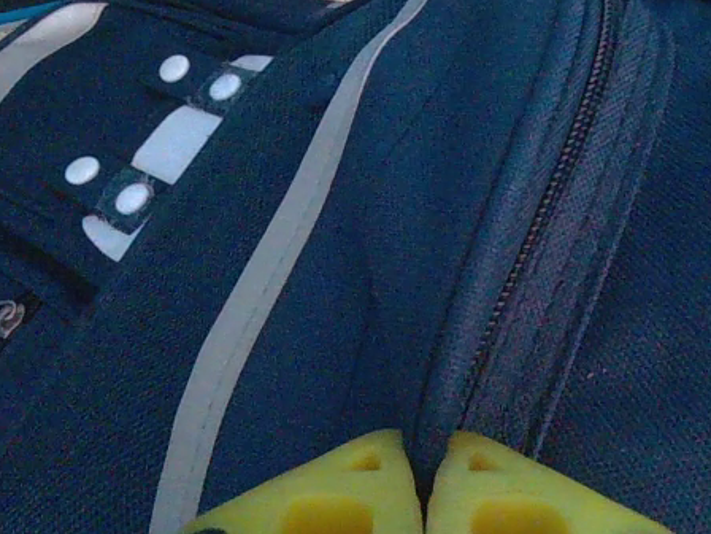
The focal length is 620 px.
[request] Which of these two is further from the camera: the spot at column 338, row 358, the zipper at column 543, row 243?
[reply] The spot at column 338, row 358
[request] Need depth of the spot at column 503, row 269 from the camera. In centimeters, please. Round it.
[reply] 8 centimeters
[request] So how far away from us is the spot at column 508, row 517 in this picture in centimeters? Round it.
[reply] 7 centimeters
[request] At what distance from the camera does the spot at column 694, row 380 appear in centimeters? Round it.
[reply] 8 centimeters
